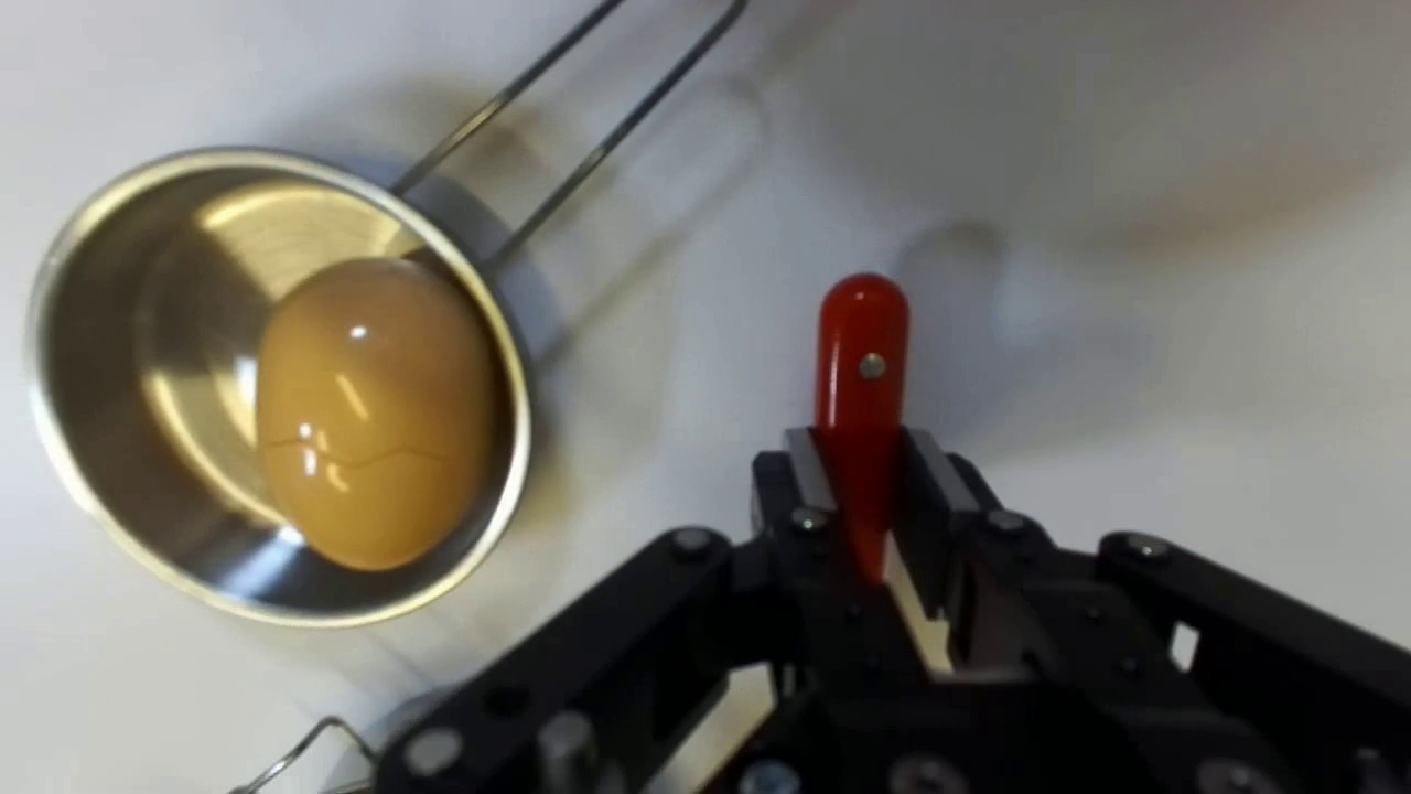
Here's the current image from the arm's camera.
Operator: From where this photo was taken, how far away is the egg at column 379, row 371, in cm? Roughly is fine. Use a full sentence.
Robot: Seen from the camera, the egg at column 379, row 371 lies at a depth of 15 centimeters.
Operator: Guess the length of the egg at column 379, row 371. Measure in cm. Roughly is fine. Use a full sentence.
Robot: The estimated length of the egg at column 379, row 371 is 6 centimeters.
